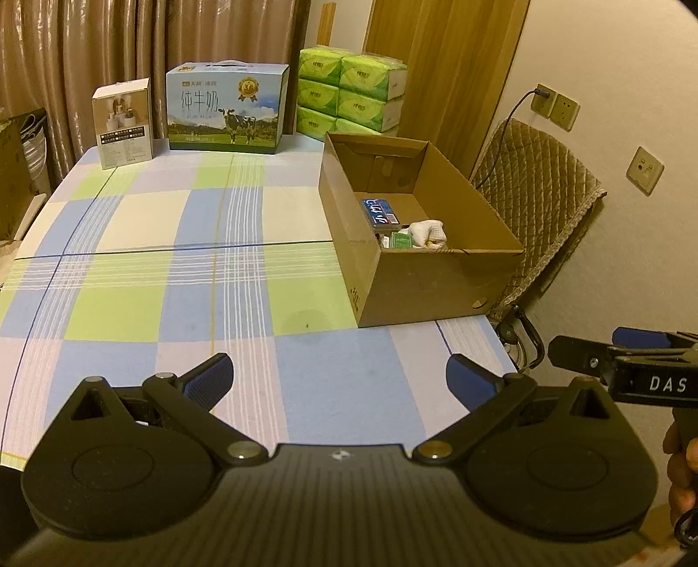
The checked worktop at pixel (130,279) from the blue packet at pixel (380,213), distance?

~413 millimeters

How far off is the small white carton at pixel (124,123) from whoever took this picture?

~534 millimeters

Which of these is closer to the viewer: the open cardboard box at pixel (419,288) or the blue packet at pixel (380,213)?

The open cardboard box

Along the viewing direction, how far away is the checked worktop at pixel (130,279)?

~400 millimeters

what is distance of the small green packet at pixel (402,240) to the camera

~463 millimeters

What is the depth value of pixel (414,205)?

~649 millimeters

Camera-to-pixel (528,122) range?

~788 millimeters

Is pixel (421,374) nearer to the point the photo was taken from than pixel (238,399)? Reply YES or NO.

NO

